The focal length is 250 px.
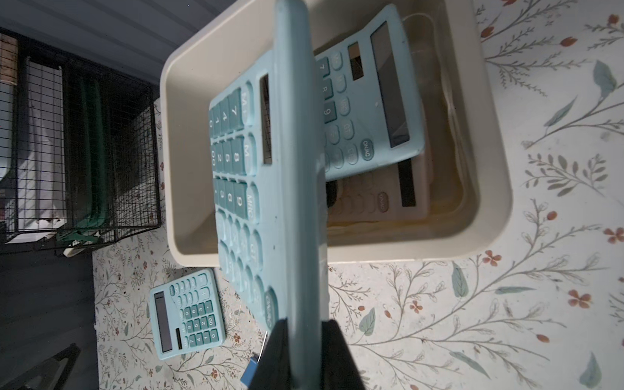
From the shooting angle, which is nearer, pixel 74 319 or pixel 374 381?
pixel 374 381

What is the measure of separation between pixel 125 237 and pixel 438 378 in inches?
25.95

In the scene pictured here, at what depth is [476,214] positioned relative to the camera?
132 mm

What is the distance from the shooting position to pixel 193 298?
0.46 meters

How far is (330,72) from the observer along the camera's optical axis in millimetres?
242

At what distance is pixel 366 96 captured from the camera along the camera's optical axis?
0.22m

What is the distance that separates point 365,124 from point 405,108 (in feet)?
0.12

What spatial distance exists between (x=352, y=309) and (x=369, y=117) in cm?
22.1

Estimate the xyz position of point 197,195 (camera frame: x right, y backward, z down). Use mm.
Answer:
(-133, -294, 1)

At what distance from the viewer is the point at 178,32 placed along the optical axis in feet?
1.50

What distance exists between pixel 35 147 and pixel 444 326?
628 mm

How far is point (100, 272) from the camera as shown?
2.324 feet

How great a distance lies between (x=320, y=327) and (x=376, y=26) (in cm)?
22.1

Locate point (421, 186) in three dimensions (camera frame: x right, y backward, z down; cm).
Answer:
(8.9, -20.7, -0.6)

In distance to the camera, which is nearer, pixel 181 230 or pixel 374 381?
pixel 181 230

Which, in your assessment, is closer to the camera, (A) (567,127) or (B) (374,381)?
(A) (567,127)

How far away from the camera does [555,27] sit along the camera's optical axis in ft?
0.73

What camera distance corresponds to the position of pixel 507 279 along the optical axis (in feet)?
0.79

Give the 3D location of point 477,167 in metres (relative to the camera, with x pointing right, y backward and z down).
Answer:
(0.085, -0.131, -0.013)

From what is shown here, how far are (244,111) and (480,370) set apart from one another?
305mm

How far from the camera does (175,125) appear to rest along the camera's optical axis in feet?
0.93

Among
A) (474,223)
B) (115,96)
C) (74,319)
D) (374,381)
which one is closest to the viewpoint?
(474,223)

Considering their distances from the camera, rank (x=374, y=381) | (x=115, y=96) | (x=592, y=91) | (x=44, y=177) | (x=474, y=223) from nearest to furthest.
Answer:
(x=474, y=223) → (x=592, y=91) → (x=374, y=381) → (x=44, y=177) → (x=115, y=96)
